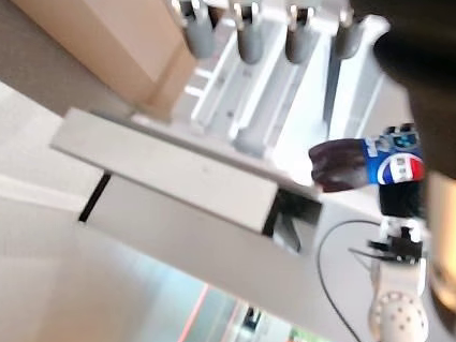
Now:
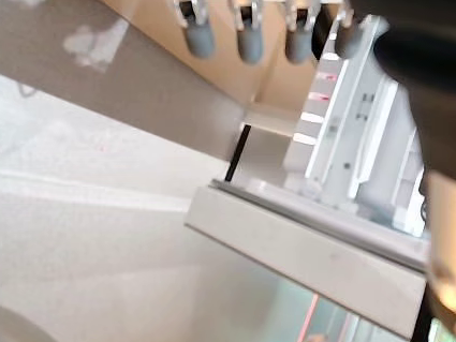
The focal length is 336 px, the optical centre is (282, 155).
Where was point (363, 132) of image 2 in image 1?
[245, 87]
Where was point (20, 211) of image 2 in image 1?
out of view
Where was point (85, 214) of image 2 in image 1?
out of view
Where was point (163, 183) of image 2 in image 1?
[16, 174]
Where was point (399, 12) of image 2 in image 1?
on the gripper
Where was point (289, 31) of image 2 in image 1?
on the gripper
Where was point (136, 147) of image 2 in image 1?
out of view
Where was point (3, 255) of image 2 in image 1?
out of view
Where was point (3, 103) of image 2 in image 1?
out of view
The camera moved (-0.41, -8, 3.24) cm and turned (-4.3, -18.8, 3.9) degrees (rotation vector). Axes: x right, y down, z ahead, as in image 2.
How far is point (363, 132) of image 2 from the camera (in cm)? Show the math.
In image 1: (245, 87)
Lens distortion: small
Corrected for the turn = (245, 87) rotated by (4.3, 18.8, -3.9) degrees = (351, 58)
Shift in y = 58 − 132 = -74 px
Pixels from centre = 58 − 155 = -97 px
Depth = (focal length × move down − pixels from centre × move ahead) / shift = (336 × (-8) − (-97) × 3.24) / (-74) = (-2688 − (-314.28)) / (-74) = -2373.72 / (-74) = 32.1 cm
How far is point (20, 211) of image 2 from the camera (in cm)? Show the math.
In image 1: out of view, so can't triangulate
Depth ≈ 78.6 cm
